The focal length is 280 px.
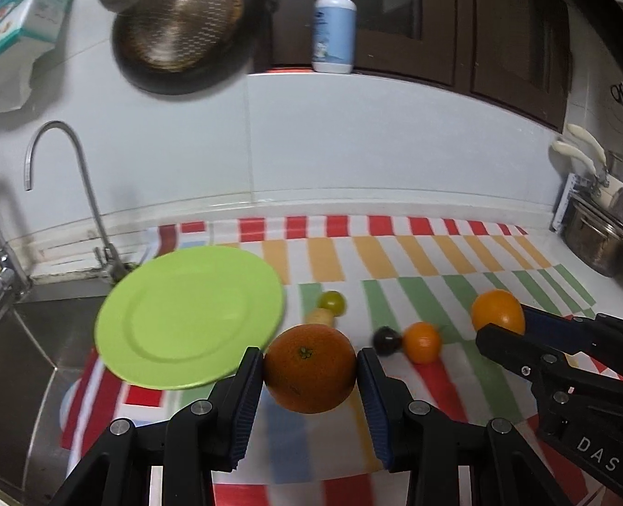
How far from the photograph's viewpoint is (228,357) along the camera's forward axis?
22.8cm

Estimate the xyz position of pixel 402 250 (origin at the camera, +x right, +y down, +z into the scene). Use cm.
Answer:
(13.5, -0.5, 40.8)

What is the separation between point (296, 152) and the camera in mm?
408

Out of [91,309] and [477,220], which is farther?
[477,220]

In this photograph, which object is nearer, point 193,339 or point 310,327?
point 310,327

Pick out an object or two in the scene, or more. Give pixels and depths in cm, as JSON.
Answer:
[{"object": "green plate", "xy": [188, 313], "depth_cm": 28.5}, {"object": "striped cloth", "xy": [405, 256], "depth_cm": 39.8}, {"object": "beige fruit", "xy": [320, 316], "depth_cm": 26.5}, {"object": "dark plum", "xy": [386, 340], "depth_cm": 23.7}, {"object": "small orange", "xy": [422, 342], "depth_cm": 22.7}]

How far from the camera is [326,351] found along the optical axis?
0.108 meters

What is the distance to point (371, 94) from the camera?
0.370 meters

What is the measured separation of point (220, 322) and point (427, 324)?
204 millimetres

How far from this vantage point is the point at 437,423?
66mm

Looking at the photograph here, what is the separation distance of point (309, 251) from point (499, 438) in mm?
355

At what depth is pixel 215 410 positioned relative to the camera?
7.3cm

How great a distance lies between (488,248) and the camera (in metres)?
0.431

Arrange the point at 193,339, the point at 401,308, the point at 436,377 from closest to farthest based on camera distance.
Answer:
the point at 436,377
the point at 193,339
the point at 401,308

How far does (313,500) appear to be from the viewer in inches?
5.43

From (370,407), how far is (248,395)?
44 millimetres

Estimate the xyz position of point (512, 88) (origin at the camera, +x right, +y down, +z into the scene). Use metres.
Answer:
(0.431, -0.373, 0.421)

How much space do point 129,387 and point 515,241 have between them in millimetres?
653
